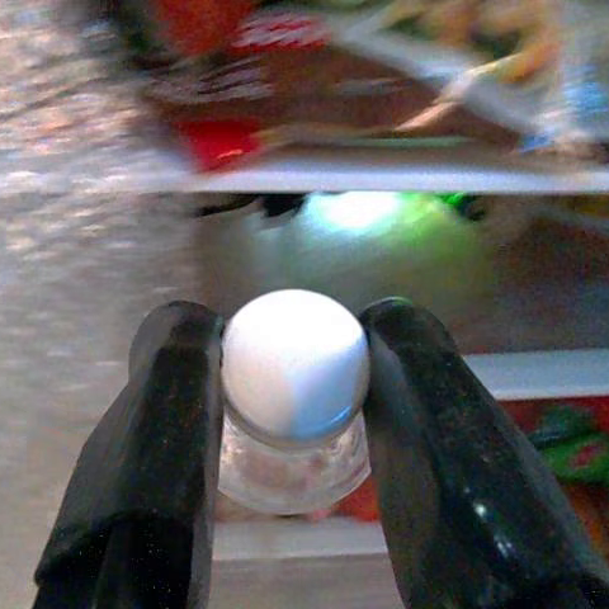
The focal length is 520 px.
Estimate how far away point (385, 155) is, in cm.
20.4
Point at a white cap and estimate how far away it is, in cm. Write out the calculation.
Location: (293, 345)
Opposite edges: (295, 289), (295, 442)
Size in the image = 442 - 289 = 153 px
Actual size ≈ 2.7 cm
Depth = focal length * actual size / size in the image = 520 * 2.7 / 153 = 9.2 cm
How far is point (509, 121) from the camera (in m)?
0.194
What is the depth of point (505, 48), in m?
0.202
